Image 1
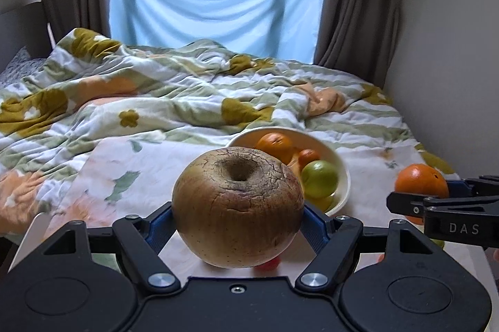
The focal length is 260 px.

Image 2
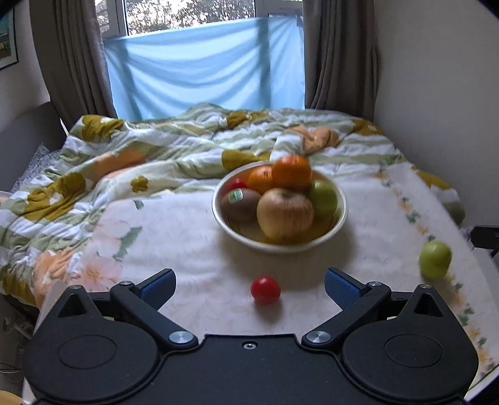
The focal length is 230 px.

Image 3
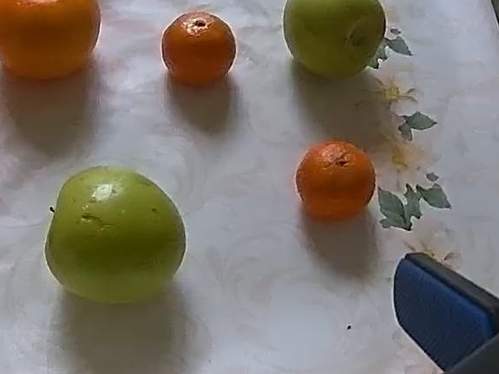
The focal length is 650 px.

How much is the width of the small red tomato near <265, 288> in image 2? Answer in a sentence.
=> The width of the small red tomato near <265, 288> in image 2 is 3.1 cm.
